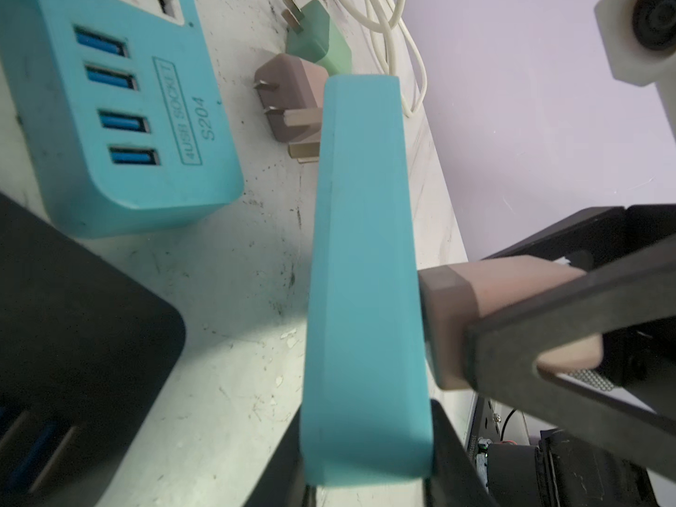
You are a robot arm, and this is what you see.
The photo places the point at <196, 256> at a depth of 139 mm.
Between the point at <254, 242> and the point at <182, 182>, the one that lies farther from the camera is the point at <254, 242>.
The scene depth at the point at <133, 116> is 100 mm.
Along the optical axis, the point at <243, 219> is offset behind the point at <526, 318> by 92 mm.
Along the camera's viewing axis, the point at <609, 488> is 247 mm out.
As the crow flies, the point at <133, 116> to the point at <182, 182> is 21 mm.
